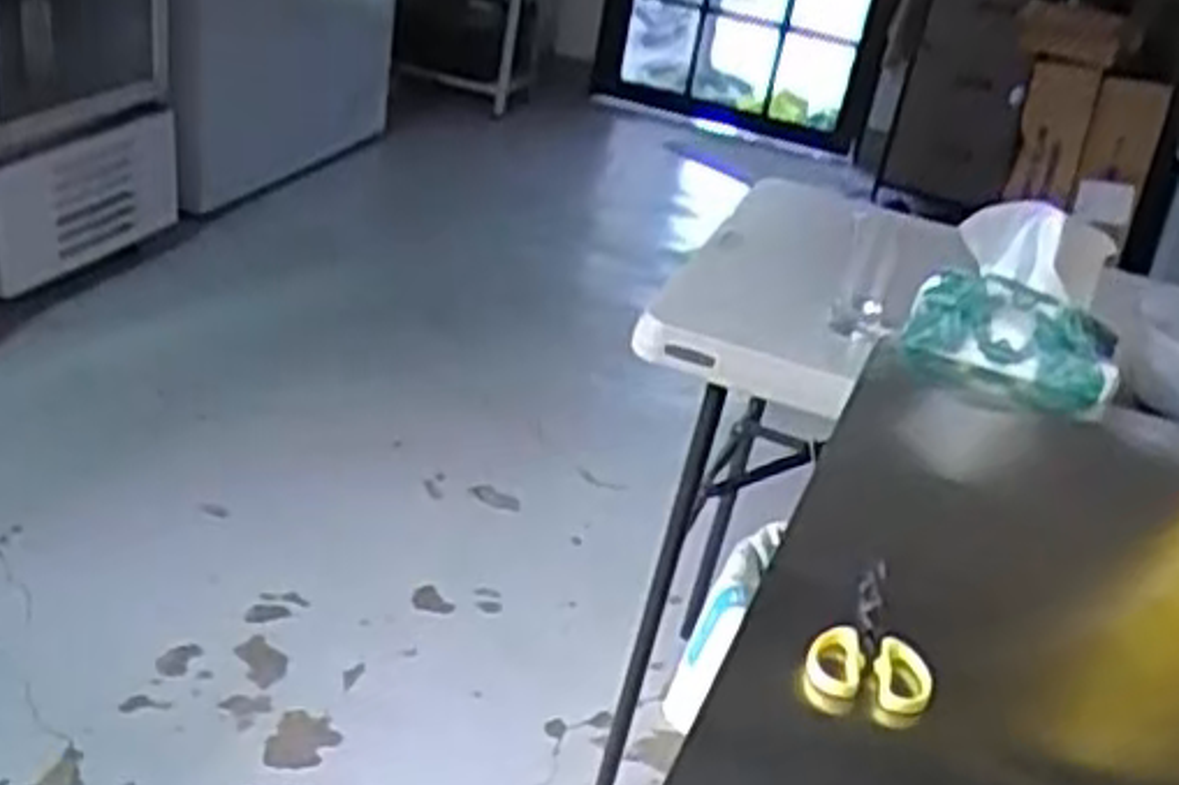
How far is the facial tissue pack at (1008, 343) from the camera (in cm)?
127.9
